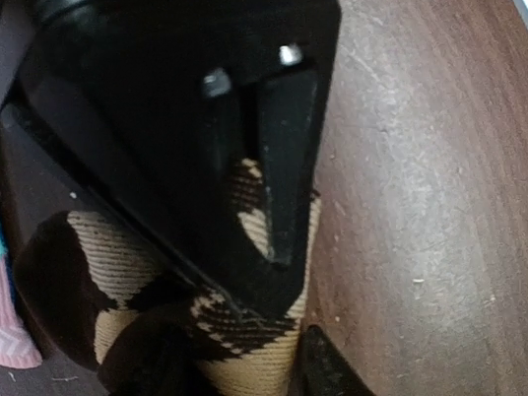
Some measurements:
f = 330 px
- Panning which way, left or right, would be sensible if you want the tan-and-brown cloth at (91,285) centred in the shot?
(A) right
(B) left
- B
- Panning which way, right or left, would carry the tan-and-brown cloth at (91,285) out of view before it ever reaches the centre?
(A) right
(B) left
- A
